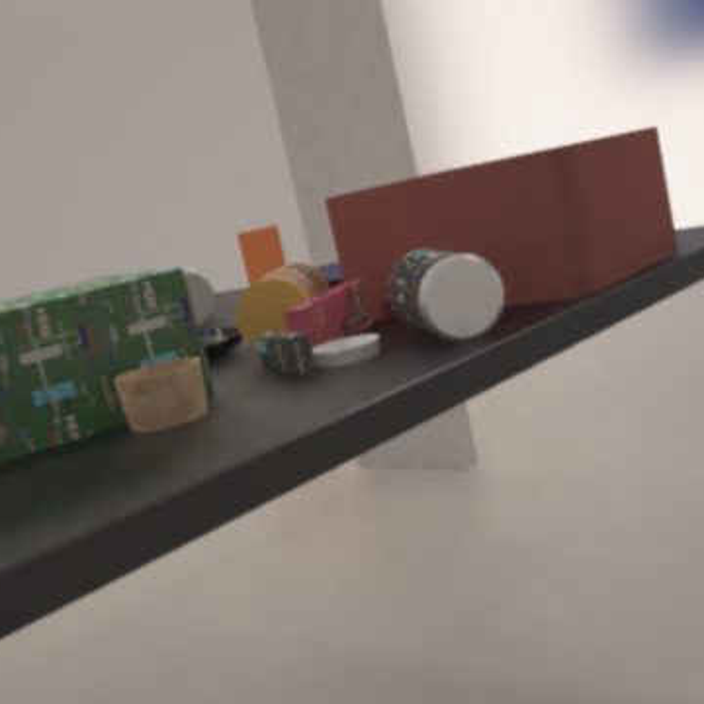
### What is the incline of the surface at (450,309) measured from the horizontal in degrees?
roughly 90°

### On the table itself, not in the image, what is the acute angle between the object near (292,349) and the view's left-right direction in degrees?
roughly 58°

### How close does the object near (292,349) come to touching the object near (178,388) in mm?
roughly 81 millimetres

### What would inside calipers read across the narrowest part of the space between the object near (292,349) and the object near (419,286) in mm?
roughly 80 millimetres

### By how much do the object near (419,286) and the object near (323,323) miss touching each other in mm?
roughly 55 millimetres

